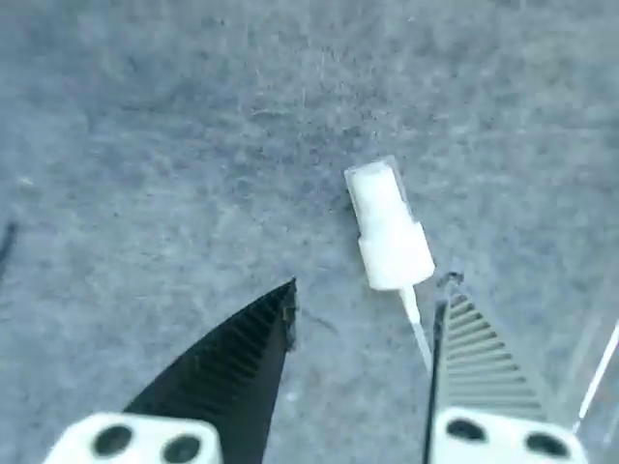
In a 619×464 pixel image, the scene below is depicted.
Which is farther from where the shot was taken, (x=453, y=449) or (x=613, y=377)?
(x=613, y=377)

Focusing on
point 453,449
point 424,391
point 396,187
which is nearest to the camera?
point 453,449

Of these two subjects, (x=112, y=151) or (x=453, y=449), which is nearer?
(x=453, y=449)

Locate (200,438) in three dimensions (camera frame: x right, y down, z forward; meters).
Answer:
(-0.018, 0.035, 0.074)

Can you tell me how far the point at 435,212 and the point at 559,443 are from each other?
95 mm

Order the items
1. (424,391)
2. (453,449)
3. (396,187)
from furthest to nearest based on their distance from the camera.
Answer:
1. (424,391)
2. (396,187)
3. (453,449)

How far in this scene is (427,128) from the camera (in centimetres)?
15.1

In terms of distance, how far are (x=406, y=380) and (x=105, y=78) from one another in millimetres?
160

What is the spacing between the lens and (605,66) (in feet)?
0.46

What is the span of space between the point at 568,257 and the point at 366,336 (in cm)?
7.8

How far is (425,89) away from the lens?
0.487 ft

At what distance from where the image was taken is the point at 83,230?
17.2 cm

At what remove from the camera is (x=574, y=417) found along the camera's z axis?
0.551ft

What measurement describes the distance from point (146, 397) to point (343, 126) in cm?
10.6

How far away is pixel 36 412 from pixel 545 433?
20.5 centimetres

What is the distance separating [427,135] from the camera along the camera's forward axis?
0.15 m

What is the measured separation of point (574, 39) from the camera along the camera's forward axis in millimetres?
141

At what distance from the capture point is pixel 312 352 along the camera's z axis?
17.2 centimetres

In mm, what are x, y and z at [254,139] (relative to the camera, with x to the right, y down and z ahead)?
(-20, -33, 158)

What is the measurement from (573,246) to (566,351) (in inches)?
1.57

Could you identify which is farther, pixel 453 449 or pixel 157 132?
pixel 157 132

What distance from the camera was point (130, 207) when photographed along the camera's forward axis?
0.17 m

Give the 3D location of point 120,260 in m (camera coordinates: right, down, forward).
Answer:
(-0.074, 0.012, 0.173)
